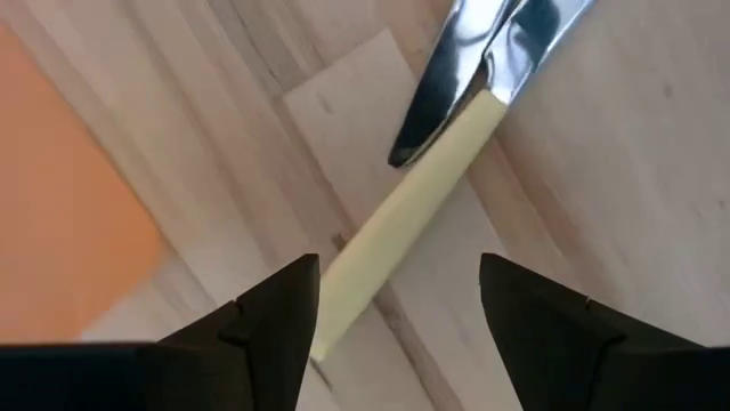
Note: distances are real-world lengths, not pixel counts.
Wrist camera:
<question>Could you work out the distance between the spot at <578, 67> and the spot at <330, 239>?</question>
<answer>approximately 98 mm</answer>
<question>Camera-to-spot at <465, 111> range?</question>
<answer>approximately 114 mm</answer>
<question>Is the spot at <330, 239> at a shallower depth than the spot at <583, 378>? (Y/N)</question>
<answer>N</answer>
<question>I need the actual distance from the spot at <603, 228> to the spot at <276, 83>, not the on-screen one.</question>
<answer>approximately 120 mm</answer>
